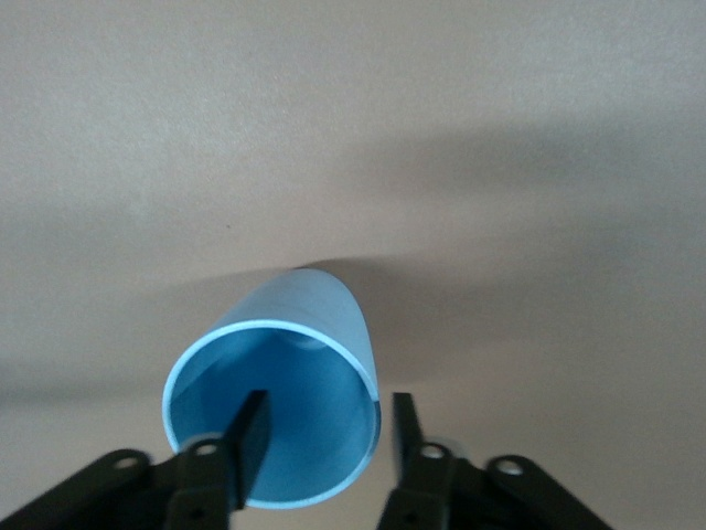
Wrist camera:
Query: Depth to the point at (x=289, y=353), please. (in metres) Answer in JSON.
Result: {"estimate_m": 0.249}
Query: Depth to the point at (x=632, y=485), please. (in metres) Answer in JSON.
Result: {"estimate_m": 0.283}
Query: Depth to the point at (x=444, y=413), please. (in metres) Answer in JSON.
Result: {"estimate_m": 0.270}
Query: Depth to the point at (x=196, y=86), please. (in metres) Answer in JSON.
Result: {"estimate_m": 0.219}
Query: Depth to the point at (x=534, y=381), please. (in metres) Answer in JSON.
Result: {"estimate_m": 0.263}
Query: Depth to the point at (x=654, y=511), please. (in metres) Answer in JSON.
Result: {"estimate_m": 0.288}
